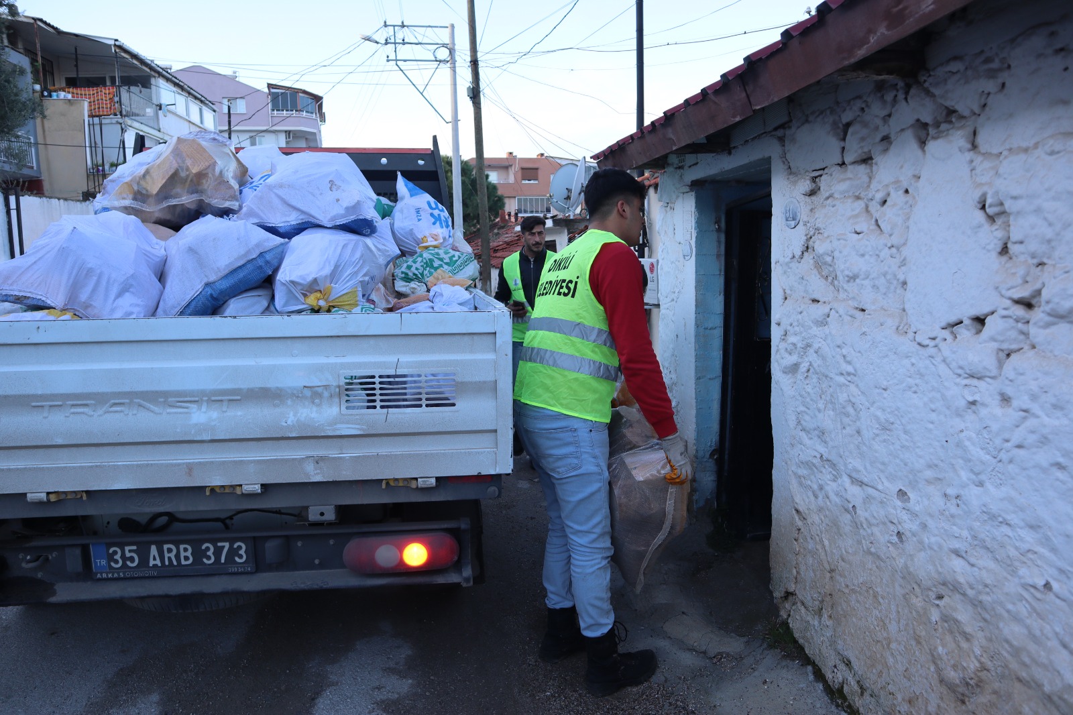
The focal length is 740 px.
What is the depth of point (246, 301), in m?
3.092
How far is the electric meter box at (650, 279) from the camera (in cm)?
573.8
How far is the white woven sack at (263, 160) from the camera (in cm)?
450.8
